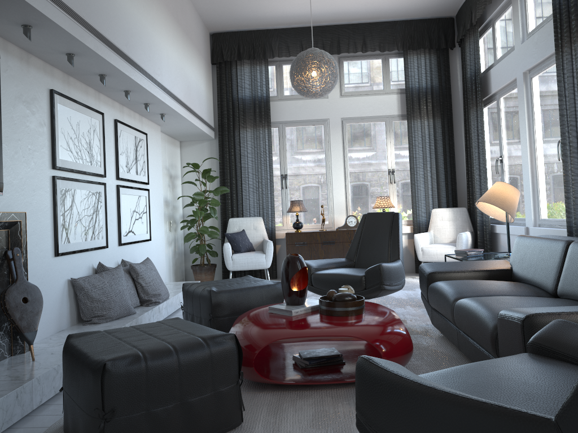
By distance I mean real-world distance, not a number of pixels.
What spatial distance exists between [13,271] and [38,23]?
1305 mm

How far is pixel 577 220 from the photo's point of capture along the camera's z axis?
3673 millimetres

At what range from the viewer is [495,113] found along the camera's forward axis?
5703mm

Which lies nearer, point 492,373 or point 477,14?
point 492,373

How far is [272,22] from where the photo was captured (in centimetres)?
643

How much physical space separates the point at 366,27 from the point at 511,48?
2.02 meters

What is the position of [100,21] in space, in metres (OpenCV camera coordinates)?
(-1.19, -1.11, 3.16)

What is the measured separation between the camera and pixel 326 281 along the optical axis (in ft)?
12.9

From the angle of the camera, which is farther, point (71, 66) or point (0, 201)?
point (71, 66)

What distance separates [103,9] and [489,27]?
4310 millimetres

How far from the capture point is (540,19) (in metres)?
4.49

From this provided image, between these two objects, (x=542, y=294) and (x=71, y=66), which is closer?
(x=542, y=294)

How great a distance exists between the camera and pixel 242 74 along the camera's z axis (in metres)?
6.63

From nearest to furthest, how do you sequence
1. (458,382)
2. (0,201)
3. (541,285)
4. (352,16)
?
1. (458,382)
2. (0,201)
3. (541,285)
4. (352,16)

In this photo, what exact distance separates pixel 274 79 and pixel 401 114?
5.76 ft

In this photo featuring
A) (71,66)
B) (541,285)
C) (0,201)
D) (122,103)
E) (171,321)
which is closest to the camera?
(171,321)

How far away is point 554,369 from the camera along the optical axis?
1.42 meters

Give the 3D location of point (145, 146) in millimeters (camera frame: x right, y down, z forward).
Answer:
(-1437, -502, 5004)

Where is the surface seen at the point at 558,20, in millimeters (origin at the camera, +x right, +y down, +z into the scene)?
(2051, -1340, 3807)

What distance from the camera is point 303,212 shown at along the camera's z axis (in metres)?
6.66

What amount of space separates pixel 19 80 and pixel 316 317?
218 cm

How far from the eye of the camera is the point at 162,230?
5495 millimetres

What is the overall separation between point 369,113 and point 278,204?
1.71m
